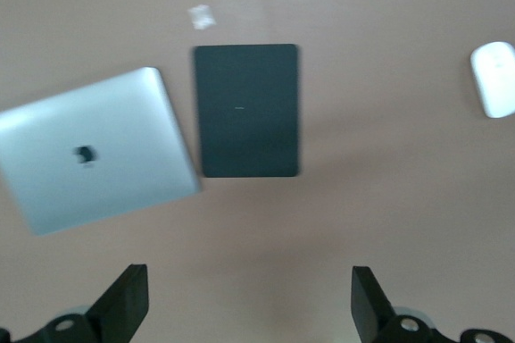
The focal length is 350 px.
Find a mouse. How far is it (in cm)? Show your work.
Pixel: (500, 79)
Edges: (490, 43), (510, 114)
Size in the image = √((510 - 490)² + (114 - 43)²) = 74 px
Real size ≈ 11.1 cm
Distance from the camera = focal length × real size / size in the image = 350 × 11.1 / 74 = 52.5 cm
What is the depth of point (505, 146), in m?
0.542
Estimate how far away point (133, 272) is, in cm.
14.0
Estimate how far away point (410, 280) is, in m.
0.600
